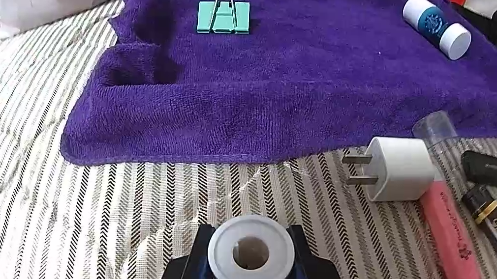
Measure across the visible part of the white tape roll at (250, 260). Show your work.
Actual size ≈ 2.7 cm
Edges: (208, 247), (286, 277)
Apparent size = √((286 − 208)² + (277 − 247)²) = 84 px
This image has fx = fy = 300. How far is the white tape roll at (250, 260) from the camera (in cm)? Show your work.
Distance from the camera = focal length × actual size / apparent size = 300 × 2.7 / 84 = 9.6 cm
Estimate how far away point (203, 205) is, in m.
0.139
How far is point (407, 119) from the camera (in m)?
0.154
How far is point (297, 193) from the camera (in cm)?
14.5
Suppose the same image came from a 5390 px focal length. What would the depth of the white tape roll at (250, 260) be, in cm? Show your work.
Distance from the camera = focal length × actual size / apparent size = 5390 × 2.7 / 84 = 173.3 cm
